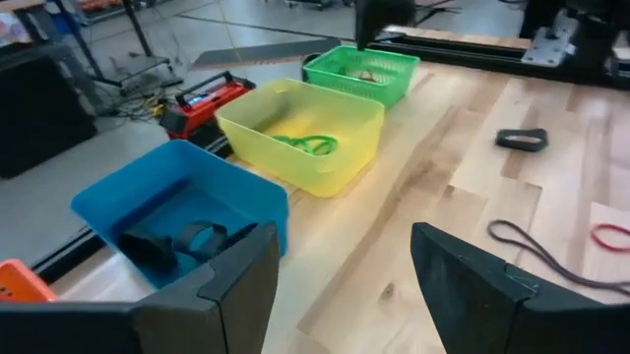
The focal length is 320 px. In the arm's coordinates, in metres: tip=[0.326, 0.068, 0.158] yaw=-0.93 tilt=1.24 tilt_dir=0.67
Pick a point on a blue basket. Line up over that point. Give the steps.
Blue basket: at (178, 211)
Where the gripper would land: below the picture
Offset right in the picture ≈ -0.182 m
Offset up in the picture ≈ 0.187 m
Picture right, in the arm's axes = (cos(yaw), sin(yaw)) = (cos(-0.93), sin(-0.93)) = (0.598, -0.802)
Picture up, in the arm's axes = (-sin(yaw), cos(yaw)) = (0.802, 0.598)
Move = offset right · picture right + offset up · picture up = -0.182 · (0.598, -0.802) + 0.187 · (0.802, 0.598) = (0.041, 0.258) m
Target = tip + move = (0.326, 0.068) + (0.041, 0.258) = (0.367, 0.326) m
Distance to move = √(0.041² + 0.258²) = 0.261 m
Lined up before moving (within 0.02 m)? 0.261 ≥ 0.02, so no
